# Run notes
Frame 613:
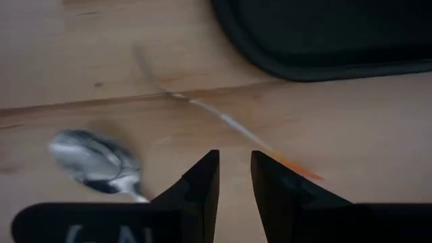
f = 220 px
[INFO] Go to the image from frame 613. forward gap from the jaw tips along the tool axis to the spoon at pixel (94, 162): 1.5 inches
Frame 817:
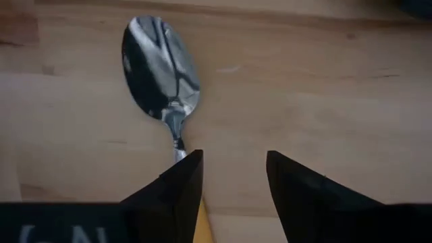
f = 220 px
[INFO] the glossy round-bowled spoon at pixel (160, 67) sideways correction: left 1.7 inches
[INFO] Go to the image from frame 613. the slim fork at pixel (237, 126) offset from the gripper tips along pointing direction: 2.5 inches
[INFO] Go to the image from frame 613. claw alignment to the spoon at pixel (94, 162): left 3.8 inches, down 0.9 inches
